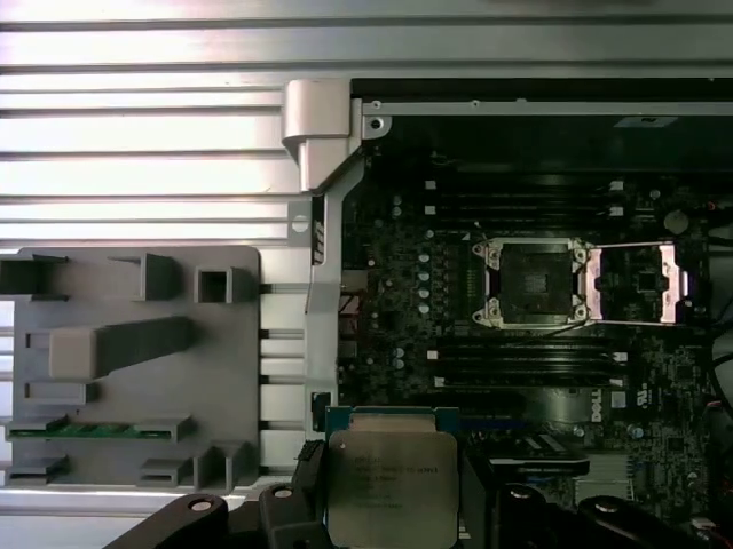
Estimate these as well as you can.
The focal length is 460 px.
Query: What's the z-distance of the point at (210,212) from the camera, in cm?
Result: 40 cm
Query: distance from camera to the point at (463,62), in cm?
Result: 39 cm
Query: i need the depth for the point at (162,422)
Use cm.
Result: 38 cm
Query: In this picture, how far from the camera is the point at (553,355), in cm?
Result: 37 cm
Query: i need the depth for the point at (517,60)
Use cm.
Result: 39 cm
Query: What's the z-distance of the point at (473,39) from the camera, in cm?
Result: 39 cm
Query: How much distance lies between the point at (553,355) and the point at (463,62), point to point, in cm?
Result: 26 cm
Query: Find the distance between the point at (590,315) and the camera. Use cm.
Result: 36 cm
